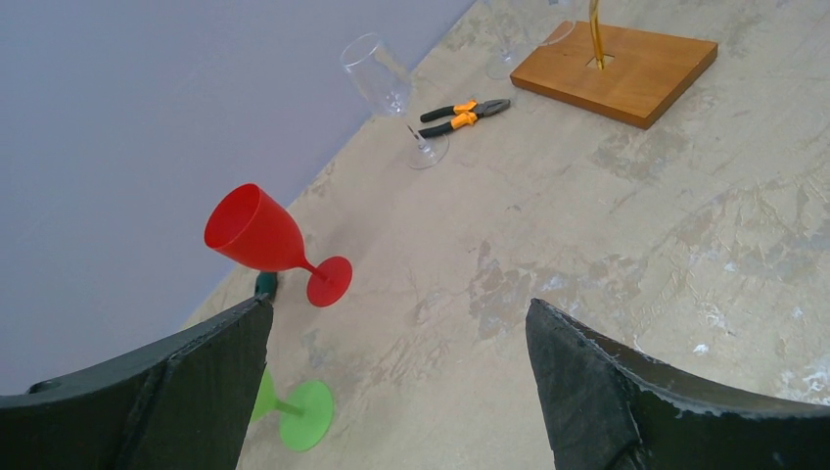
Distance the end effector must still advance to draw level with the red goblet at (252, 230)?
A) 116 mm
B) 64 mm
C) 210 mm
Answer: C
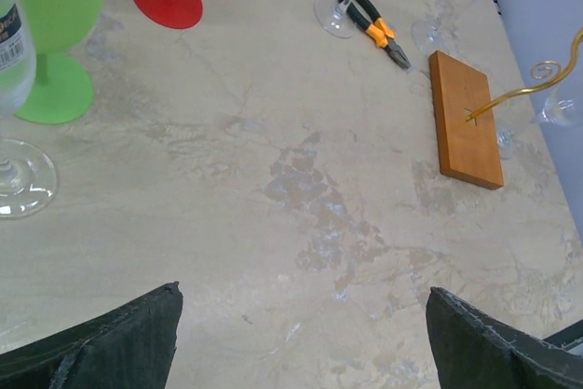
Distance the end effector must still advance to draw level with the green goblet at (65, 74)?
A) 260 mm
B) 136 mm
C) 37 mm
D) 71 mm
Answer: A
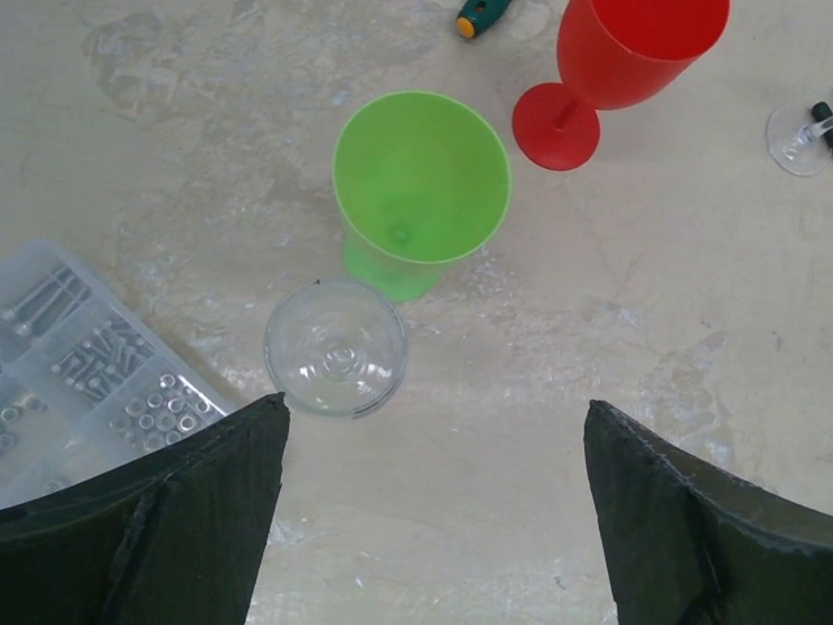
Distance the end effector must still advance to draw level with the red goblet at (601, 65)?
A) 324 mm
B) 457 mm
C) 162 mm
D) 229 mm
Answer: D
